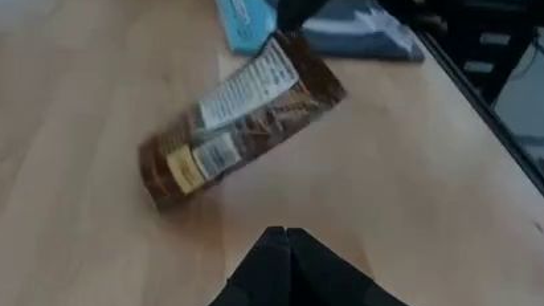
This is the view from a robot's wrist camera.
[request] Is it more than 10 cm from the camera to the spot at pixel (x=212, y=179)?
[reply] yes
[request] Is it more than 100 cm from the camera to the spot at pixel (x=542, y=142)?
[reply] yes
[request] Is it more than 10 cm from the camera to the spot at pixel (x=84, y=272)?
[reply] yes
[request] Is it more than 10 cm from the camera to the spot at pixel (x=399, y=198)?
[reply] yes
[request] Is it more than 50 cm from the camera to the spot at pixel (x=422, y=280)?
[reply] no
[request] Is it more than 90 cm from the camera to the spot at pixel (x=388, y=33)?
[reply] no
